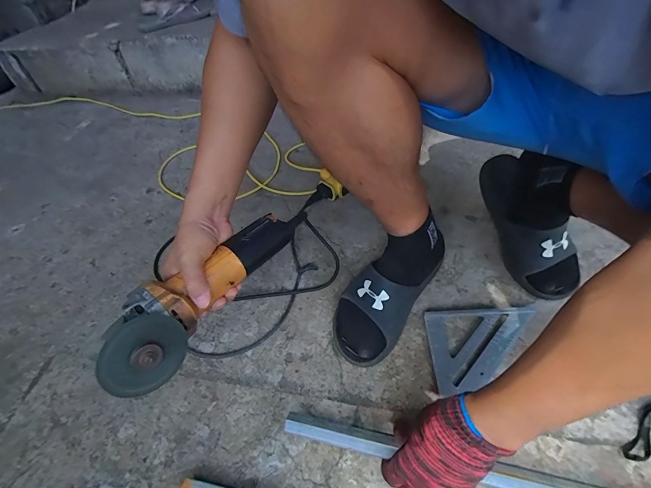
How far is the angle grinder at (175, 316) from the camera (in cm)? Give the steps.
Endpoints: (271, 214), (112, 395)
Real size: about 30.4 cm
Apparent size = sqrt((271 - 112)^2 + (395 - 214)^2) = 241 px
Focal length: about 340 px
Depth = focal length * real size / apparent size = 340 * 30.4 / 241 = 42.9 cm
